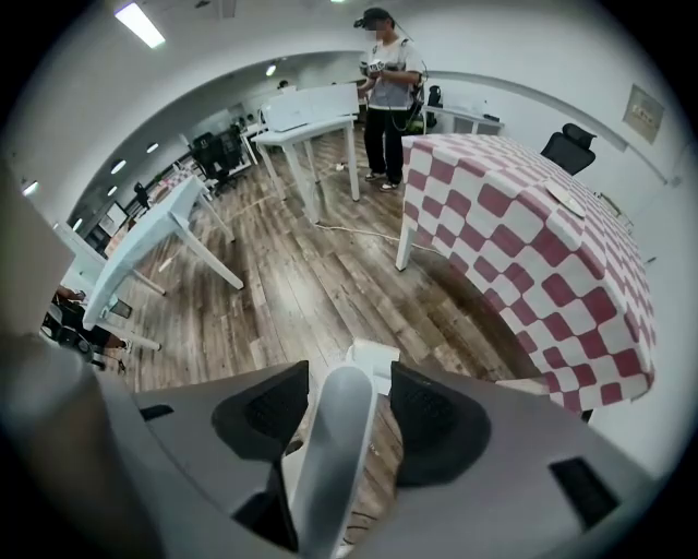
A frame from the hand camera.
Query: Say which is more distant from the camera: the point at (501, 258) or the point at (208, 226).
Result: the point at (208, 226)
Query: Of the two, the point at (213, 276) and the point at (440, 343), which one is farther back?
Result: the point at (213, 276)
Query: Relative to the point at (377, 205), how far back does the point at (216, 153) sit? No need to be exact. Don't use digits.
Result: twenty-seven centimetres
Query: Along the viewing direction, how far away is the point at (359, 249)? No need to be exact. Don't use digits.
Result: one hundred eighteen centimetres
